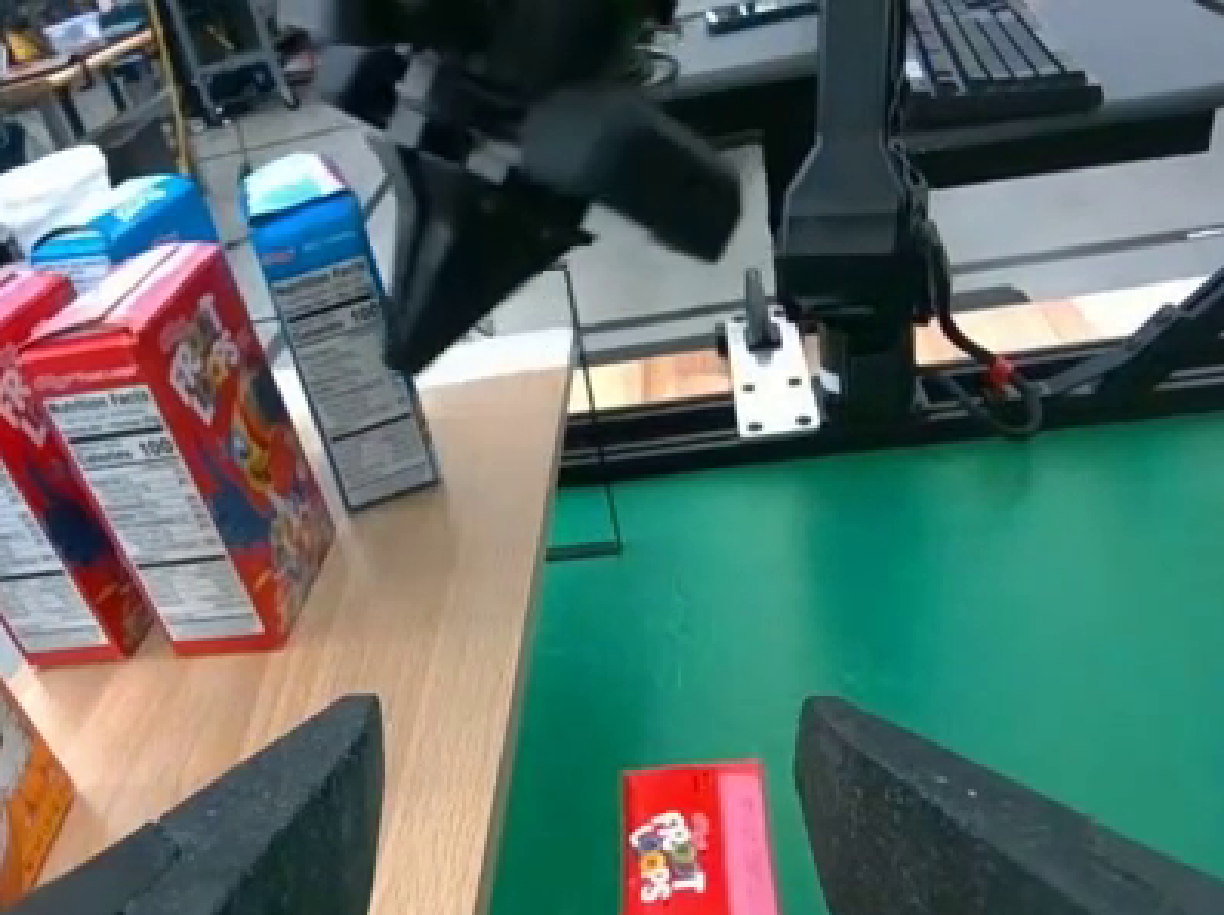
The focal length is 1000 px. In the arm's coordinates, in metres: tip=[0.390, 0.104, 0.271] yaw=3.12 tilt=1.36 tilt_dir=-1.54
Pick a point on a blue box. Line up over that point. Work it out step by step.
Blue box: at (303, 211)
Spot straight below the gripper: below the picture
Error right in the picture: about -0.081 m
Error up in the picture: about 0.284 m
Picture right, in the arm's axes = (cos(yaw), sin(yaw)) = (cos(3.12), sin(3.12)) = (-1.000, 0.022)
Picture up, in the arm's axes = (-sin(yaw), cos(yaw)) = (-0.022, -1.000)
Move = error right * picture right + error up * picture up = -0.081 * (-1.000, 0.022) + 0.284 * (-0.022, -1.000) = (0.075, -0.286) m
Target = tip + move = (0.390, 0.104) + (0.075, -0.286) = (0.465, -0.182) m
Distance to move = sqrt(0.075^2 + (-0.286)^2) = 0.296 m
Lined up already (within 0.02 m)? 0.296 >= 0.02, so no
